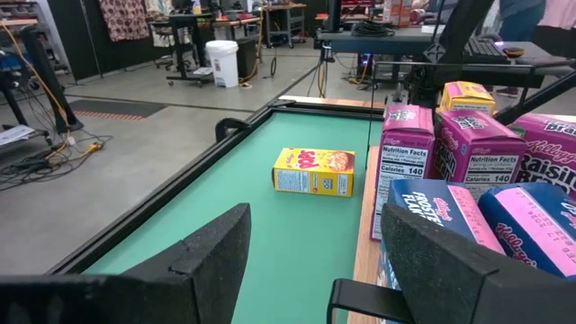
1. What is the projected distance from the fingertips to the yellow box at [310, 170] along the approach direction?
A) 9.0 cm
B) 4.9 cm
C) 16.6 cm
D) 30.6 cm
D
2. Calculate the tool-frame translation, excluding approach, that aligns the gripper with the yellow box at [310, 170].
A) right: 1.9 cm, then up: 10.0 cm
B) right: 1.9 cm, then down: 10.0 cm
B
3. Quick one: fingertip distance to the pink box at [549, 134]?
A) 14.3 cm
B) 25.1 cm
B
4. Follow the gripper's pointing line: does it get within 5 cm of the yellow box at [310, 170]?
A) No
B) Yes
A
